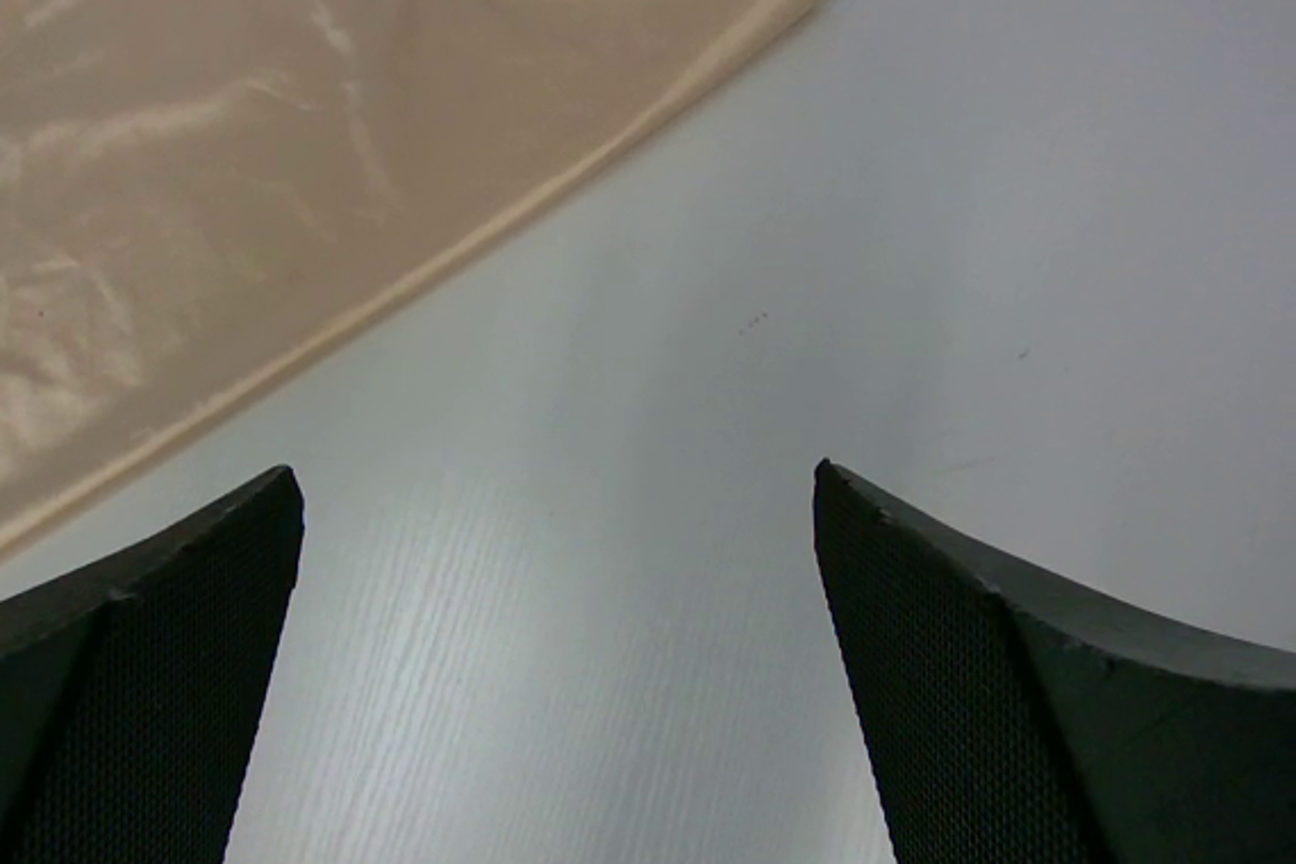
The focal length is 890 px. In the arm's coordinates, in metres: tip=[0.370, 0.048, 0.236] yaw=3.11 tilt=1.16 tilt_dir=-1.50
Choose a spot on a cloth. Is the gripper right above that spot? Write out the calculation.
Cloth: at (217, 158)
Going straight down, the gripper lands at: (679, 563)
Error right in the picture: about -0.234 m
Error up in the picture: about 0.211 m
Picture right, in the arm's axes = (cos(yaw), sin(yaw)) = (cos(3.11), sin(3.11)) = (-1.000, 0.032)
Picture up, in the arm's axes = (-sin(yaw), cos(yaw)) = (-0.032, -1.000)
Move = error right * picture right + error up * picture up = -0.234 * (-1.000, 0.032) + 0.211 * (-0.032, -1.000) = (0.227, -0.218) m
New position = tip + move = (0.370, 0.048) + (0.227, -0.218) = (0.597, -0.170) m
Distance to move = sqrt(0.227^2 + (-0.218)^2) = 0.315 m
Lined up (within 0.02 m)? 0.315 >= 0.02, so no
